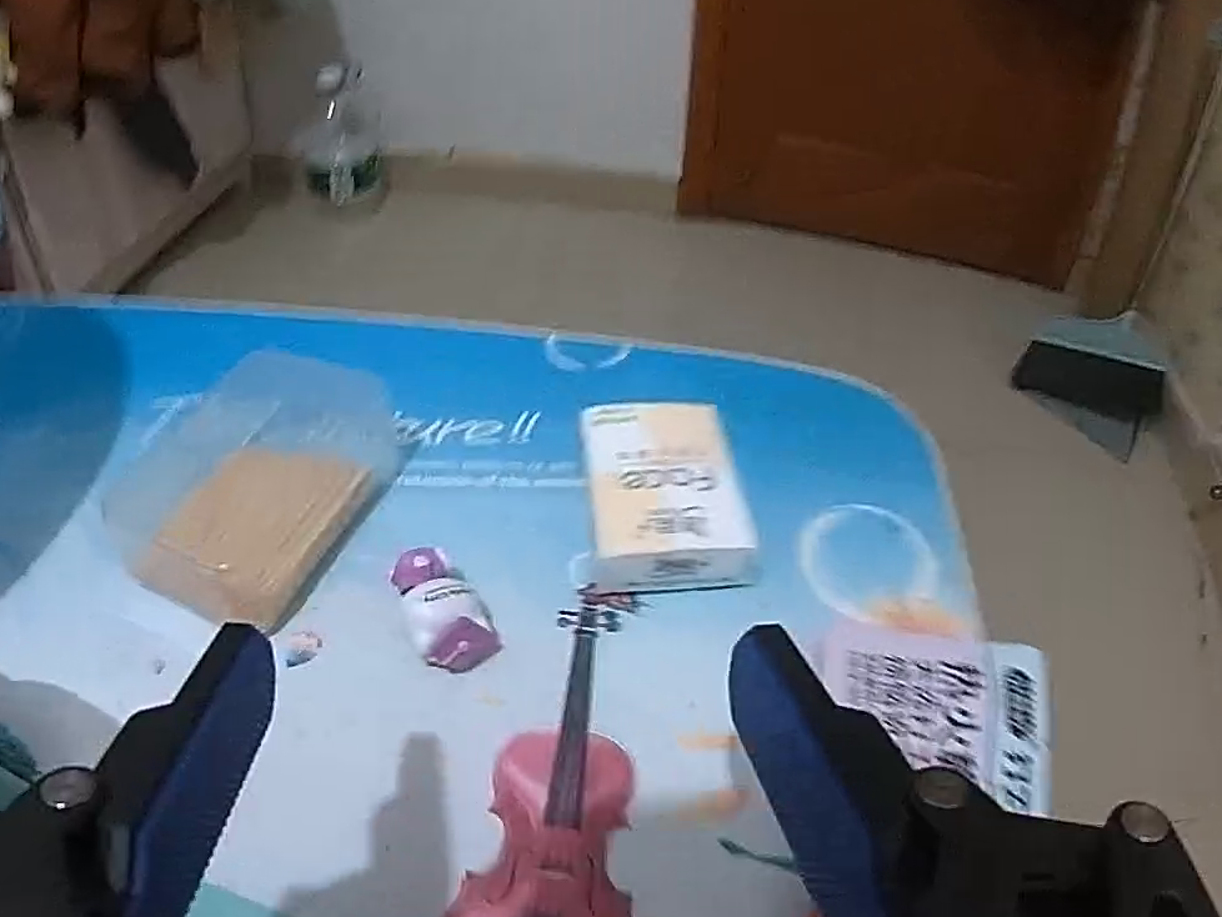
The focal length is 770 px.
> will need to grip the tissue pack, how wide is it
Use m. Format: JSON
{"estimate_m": 0.047}
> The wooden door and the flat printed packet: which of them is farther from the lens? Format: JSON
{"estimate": "wooden door"}
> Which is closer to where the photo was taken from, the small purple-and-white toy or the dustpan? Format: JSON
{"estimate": "small purple-and-white toy"}
